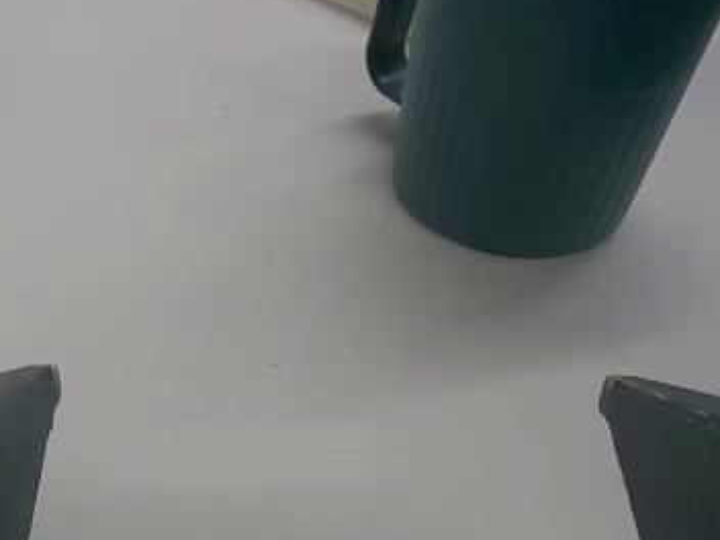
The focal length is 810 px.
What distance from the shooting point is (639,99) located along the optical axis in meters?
0.20

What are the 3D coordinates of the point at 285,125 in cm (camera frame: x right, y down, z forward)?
(-2.5, -4.7, 27.1)

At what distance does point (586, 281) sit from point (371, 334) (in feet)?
0.21

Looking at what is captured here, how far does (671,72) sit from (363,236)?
8.7cm

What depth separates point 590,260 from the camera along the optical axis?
234mm

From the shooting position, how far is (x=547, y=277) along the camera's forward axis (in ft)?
0.75

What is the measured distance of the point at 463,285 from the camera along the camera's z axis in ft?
0.72

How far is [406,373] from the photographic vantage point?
0.19 m

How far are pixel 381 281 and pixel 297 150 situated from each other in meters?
0.07

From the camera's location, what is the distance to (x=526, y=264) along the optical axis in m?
0.23

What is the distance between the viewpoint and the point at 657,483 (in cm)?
9.2

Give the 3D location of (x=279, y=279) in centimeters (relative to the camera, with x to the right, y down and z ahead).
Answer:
(-2.2, 0.3, 21.4)

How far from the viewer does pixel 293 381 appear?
186 millimetres

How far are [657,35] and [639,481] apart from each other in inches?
5.10

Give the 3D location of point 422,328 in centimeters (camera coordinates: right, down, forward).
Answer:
(1.5, 1.5, 20.6)

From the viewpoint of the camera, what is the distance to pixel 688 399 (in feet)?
0.30
